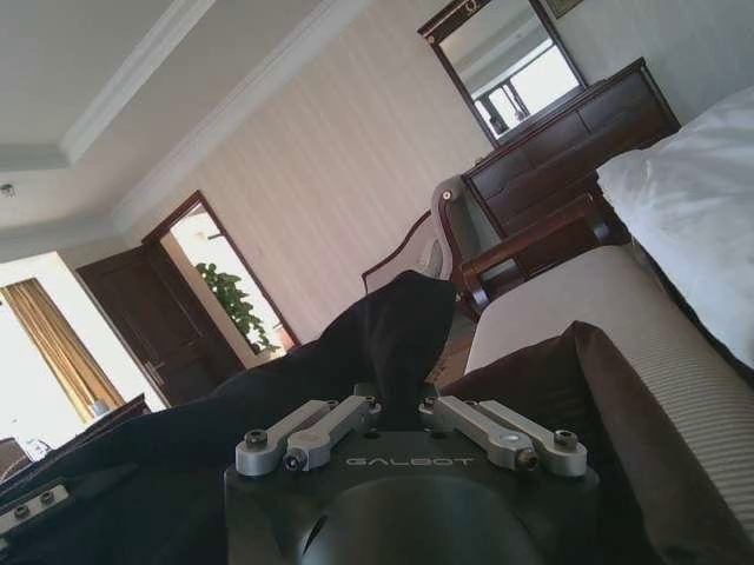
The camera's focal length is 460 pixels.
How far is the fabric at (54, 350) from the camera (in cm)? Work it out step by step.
Real size ≈ 35.8 cm
Opposite edges: (43, 358), (77, 336)
Size in pixels = √((77 − 43)² + (358 − 336)²) = 40 px
Depth = focal length × real size / size in pixels = 460 × 35.8 / 40 = 411.7 cm
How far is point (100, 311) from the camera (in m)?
3.681
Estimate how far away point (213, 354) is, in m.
4.297
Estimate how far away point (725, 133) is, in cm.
90.5
